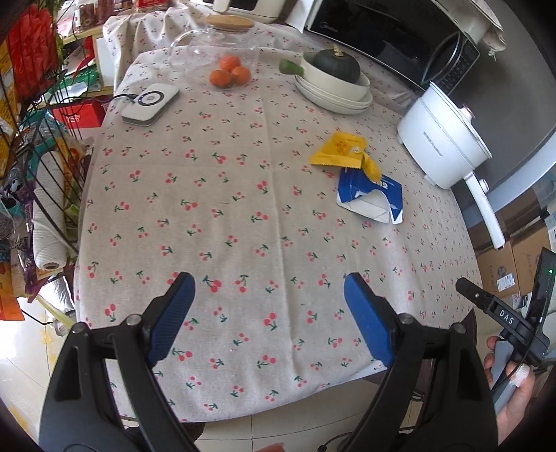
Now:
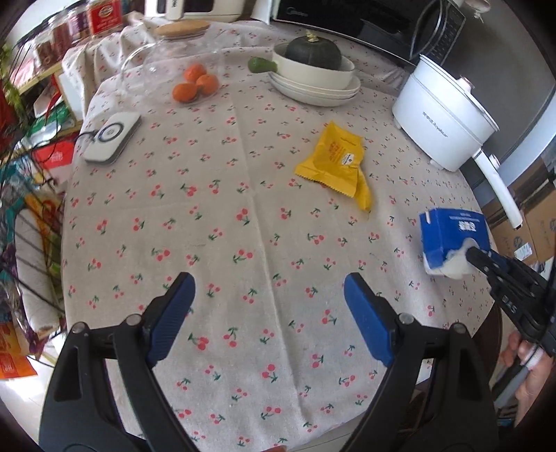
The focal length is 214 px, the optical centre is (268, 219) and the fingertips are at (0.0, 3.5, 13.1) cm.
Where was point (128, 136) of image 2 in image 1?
[167, 105]
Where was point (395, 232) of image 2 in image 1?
[385, 224]
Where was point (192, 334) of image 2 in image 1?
[207, 276]
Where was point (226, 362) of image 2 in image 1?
[234, 305]
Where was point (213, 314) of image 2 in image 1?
[229, 260]
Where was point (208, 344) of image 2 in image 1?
[220, 287]
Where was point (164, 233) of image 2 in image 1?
[194, 189]
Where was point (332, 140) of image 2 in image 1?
[341, 141]
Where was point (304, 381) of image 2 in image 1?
[299, 334]
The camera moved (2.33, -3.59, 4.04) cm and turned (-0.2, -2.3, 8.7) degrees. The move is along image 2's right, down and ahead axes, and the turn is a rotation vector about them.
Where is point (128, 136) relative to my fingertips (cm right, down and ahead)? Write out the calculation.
Match in image 1: (167, 105)
Lens distortion: too large to triangulate
Depth ~ 22.8 cm
Right of the camera ~ -19.0 cm
Down from the camera ~ -11.1 cm
From the fingertips = (right, down, depth) - fingertips = (-19.0, -11.1, 22.8) - (0.0, 3.5, 13.1) = (-19.0, -14.6, 9.7) cm
Between the fingers? no
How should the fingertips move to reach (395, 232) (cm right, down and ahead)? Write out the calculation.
Match in image 1: (385, 224)
Lens distortion: too large to triangulate
Depth ~ 23.1 cm
Right of the camera ~ 15.7 cm
Down from the camera ~ 1.6 cm
From the fingertips = (right, down, depth) - fingertips = (15.7, 1.6, 23.1) - (0.0, 3.5, 13.1) = (15.7, -1.9, 10.0) cm
Between the fingers? no
